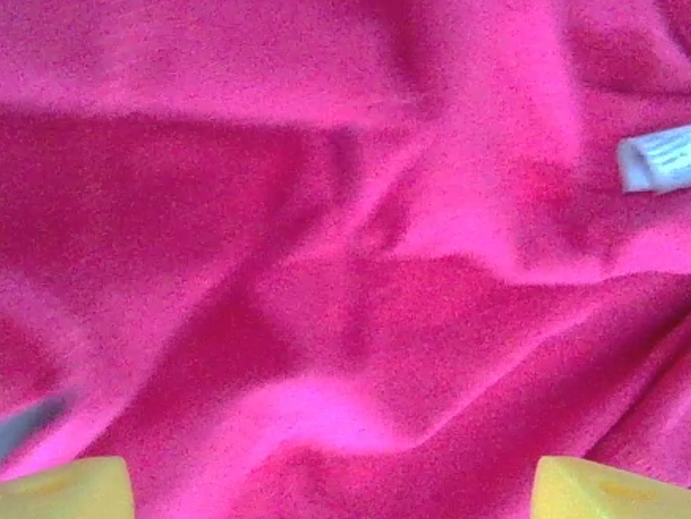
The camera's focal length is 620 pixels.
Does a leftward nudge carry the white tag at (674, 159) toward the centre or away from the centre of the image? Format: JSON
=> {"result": "toward the centre"}
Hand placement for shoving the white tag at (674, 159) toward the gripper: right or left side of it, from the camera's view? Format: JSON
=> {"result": "right"}
